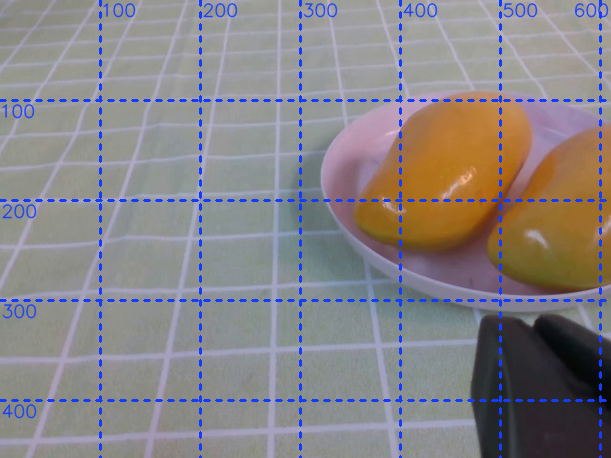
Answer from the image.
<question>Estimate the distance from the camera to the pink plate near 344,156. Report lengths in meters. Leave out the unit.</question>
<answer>0.360</answer>
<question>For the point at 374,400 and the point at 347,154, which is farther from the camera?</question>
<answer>point at 347,154</answer>
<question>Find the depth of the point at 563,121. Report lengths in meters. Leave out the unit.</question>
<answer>0.370</answer>
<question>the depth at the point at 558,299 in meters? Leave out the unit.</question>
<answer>0.253</answer>
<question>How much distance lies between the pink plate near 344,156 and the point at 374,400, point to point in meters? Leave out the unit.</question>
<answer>0.165</answer>
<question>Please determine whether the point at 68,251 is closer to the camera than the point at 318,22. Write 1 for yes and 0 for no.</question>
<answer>1</answer>
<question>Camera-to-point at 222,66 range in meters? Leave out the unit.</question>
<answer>0.489</answer>
